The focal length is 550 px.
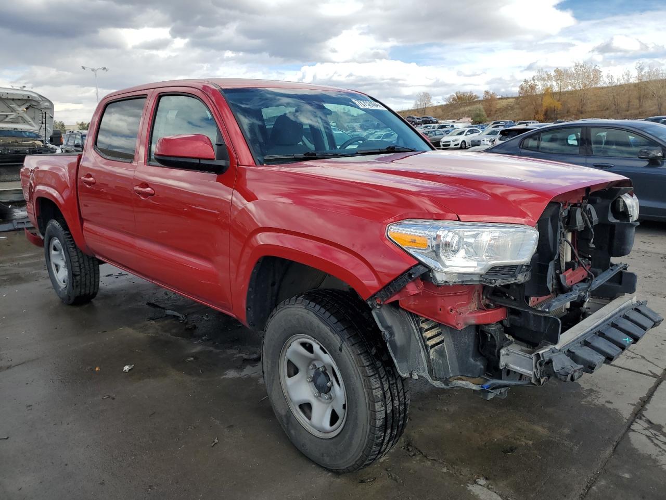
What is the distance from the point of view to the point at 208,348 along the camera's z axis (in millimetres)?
4160

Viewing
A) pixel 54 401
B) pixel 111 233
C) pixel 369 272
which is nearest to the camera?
pixel 369 272

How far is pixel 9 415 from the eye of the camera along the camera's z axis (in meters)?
3.25

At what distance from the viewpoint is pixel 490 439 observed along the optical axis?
9.50 ft

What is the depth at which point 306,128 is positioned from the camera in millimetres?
3316

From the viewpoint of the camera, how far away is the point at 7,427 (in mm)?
3105

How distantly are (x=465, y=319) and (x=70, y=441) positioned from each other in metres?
2.23

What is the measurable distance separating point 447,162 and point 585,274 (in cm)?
91

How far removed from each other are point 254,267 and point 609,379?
2408mm

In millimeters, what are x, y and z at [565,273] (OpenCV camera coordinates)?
(1111, 110, 2600)

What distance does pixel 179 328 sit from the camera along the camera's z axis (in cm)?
459

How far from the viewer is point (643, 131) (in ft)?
24.0

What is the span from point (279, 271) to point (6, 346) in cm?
275

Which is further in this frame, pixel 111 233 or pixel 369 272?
pixel 111 233

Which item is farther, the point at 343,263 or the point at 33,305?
the point at 33,305

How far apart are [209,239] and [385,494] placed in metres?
1.60

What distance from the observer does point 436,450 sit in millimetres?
2799

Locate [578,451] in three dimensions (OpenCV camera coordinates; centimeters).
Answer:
(125, 102, 276)

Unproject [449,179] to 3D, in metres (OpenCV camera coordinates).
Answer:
(0.51, -0.31, 2.41)

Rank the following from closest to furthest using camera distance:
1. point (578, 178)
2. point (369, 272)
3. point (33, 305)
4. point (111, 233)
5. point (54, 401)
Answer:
1. point (369, 272)
2. point (578, 178)
3. point (54, 401)
4. point (111, 233)
5. point (33, 305)

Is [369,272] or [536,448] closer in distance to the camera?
[369,272]

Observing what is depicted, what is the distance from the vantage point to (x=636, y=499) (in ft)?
7.84

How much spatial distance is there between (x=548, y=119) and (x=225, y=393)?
8204 centimetres
